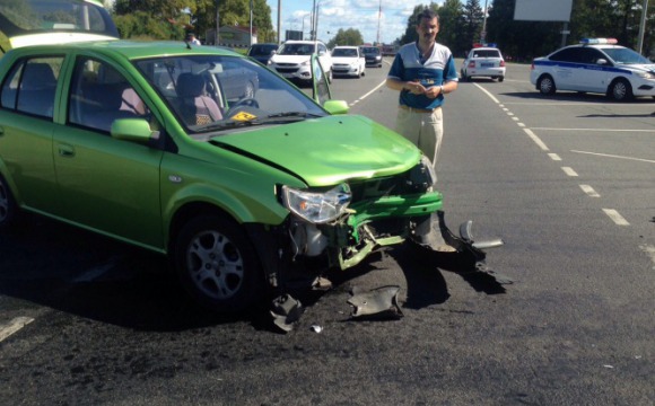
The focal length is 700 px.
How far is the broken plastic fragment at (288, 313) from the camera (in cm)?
424.6
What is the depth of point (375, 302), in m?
4.512
